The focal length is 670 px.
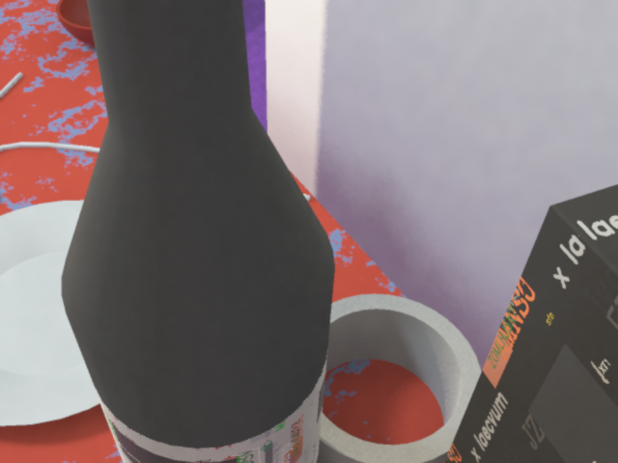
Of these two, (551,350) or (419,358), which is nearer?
(551,350)

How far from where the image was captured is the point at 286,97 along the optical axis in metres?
1.10

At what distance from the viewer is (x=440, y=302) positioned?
0.93 meters

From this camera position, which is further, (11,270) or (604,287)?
(11,270)

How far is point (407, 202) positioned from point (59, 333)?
0.60 meters

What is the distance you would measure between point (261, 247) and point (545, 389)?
0.369 ft

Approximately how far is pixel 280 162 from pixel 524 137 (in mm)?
562

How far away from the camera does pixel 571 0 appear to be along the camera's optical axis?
0.57 metres

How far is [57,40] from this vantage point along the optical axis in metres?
0.61

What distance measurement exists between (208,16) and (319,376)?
11.9 cm

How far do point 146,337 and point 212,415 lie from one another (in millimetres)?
32

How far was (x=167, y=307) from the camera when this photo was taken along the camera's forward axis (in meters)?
0.15

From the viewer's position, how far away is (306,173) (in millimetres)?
1145

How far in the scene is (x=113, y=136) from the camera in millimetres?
145

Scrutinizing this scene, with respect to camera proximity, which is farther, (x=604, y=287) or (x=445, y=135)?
(x=445, y=135)

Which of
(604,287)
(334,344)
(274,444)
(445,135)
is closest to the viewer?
(604,287)

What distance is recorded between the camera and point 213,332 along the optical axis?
15.8 centimetres

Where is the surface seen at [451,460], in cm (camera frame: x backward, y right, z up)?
(-29.5, 6.3, -10.2)

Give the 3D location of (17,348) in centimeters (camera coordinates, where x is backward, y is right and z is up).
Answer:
(-37.8, -16.5, -6.7)

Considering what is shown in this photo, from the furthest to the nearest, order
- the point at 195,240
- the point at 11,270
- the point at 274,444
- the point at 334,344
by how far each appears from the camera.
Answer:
the point at 11,270 → the point at 334,344 → the point at 274,444 → the point at 195,240

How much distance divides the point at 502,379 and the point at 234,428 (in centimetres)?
10.2

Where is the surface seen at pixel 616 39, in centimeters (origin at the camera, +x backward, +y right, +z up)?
(-54.4, 25.1, 15.7)

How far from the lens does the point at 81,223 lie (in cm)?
16.4
